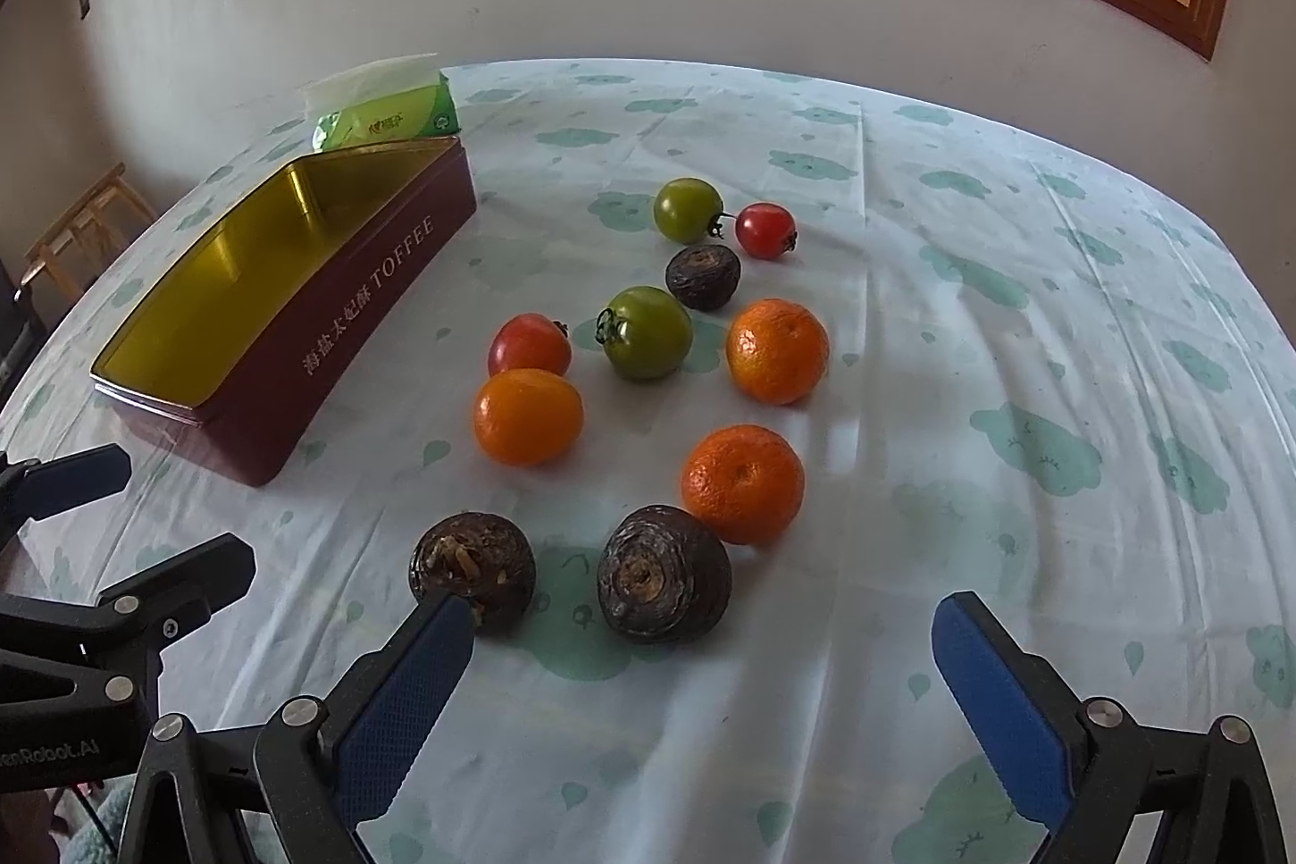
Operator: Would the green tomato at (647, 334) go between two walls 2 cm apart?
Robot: No.
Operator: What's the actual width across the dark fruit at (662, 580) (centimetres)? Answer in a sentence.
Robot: That'd be about 4 cm.
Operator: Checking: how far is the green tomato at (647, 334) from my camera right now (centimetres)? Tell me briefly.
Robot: 20 cm.
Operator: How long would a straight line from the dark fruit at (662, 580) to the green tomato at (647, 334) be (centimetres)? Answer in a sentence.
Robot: The distance is about 10 cm.
